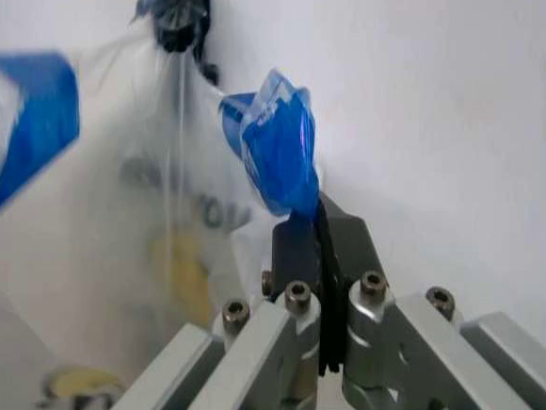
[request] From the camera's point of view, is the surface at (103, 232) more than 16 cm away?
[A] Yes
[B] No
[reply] [A]
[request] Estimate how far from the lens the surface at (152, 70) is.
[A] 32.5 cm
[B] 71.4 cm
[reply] [A]
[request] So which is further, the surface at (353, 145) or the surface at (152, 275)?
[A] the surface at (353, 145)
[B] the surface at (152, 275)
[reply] [B]
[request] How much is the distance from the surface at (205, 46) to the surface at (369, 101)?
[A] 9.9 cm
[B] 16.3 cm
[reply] [B]
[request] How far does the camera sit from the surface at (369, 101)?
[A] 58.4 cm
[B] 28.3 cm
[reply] [B]
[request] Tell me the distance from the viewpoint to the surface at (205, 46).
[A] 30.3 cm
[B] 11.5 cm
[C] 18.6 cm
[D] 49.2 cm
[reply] [A]
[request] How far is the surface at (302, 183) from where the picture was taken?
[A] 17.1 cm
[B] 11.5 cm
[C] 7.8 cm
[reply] [B]
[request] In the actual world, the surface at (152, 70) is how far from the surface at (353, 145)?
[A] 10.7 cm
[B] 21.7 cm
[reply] [B]
